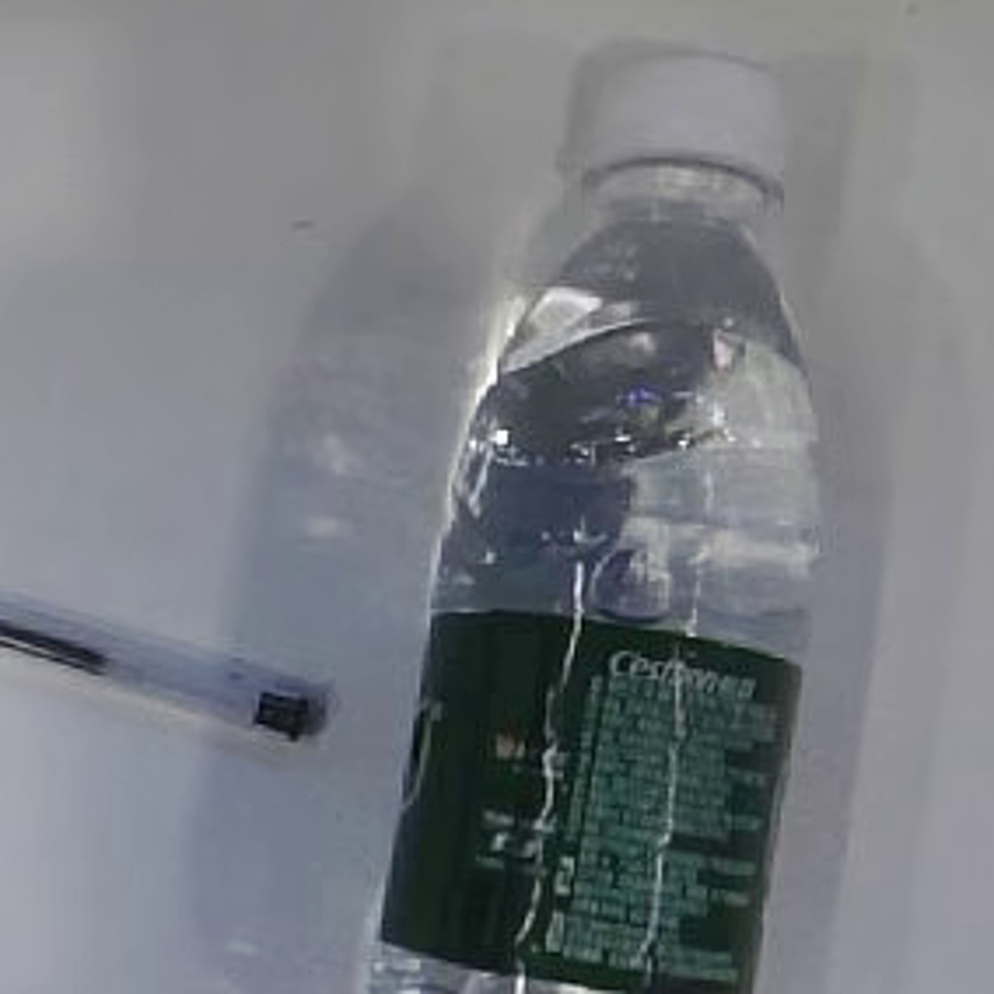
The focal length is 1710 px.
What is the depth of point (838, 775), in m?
0.306
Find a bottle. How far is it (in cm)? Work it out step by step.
Position in the image: (610, 677)
Edge pixels: (437, 586), (803, 645)
Apparent span = sqrt((803 - 437)^2 + (645 - 586)^2) = 371 px
True span: about 5.7 cm
Distance = focal length * true span / apparent span = 1710 * 5.7 / 371 = 26.3 cm
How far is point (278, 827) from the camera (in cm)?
31.7
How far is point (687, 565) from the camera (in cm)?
25.8
